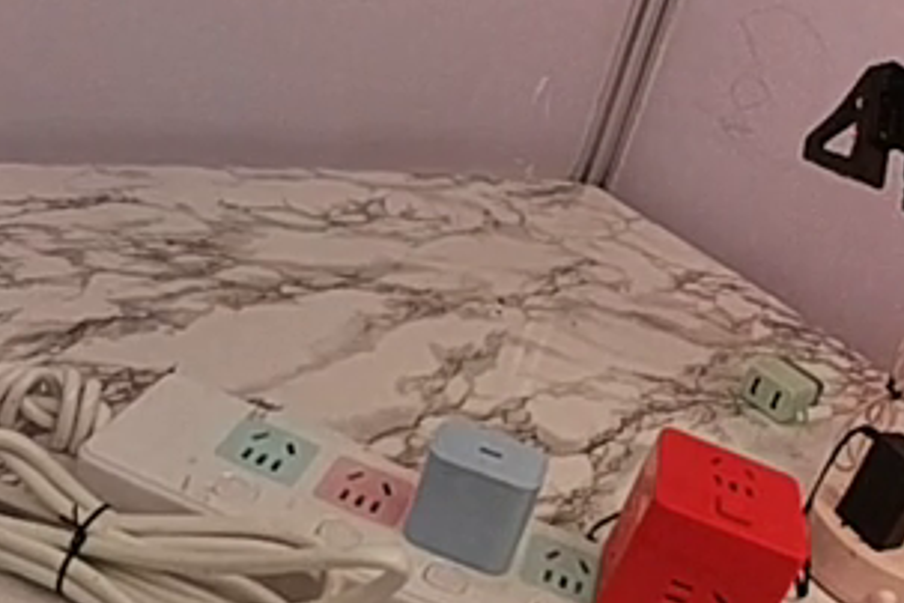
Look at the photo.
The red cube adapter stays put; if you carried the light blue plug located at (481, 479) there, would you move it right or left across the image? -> Right
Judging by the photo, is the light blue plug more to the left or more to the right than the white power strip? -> Right
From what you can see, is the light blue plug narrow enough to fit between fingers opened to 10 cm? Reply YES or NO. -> YES
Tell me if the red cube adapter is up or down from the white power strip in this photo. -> Down
